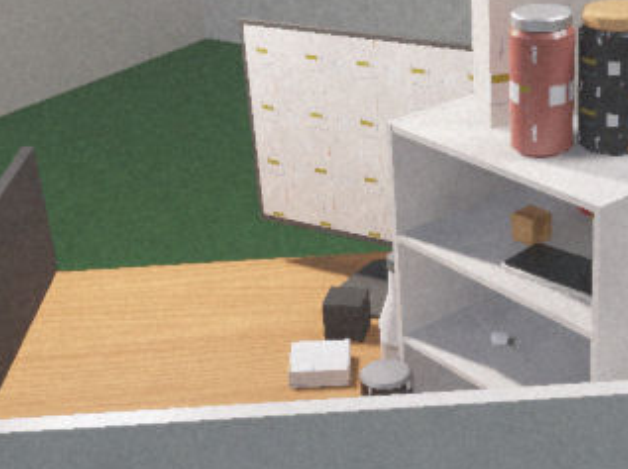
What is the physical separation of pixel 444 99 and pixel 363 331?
36.5cm

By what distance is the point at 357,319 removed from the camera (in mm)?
1743

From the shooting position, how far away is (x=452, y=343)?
1.446 m

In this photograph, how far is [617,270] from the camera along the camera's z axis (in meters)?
1.149

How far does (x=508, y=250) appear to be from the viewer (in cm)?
135.0

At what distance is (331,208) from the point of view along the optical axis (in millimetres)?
1884

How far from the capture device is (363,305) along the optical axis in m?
1.748

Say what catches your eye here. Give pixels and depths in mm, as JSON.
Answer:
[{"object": "box", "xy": [347, 313], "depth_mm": 1742}, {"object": "block", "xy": [531, 224], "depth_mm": 1341}, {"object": "jar", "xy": [541, 80], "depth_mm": 1182}]

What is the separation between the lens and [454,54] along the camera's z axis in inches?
64.49

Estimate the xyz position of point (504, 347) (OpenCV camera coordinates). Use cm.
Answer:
(23.3, 13.8, 142.7)

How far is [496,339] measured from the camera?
1418 millimetres

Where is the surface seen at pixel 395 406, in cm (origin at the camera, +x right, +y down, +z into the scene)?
(7.0, 14.9, 101.3)
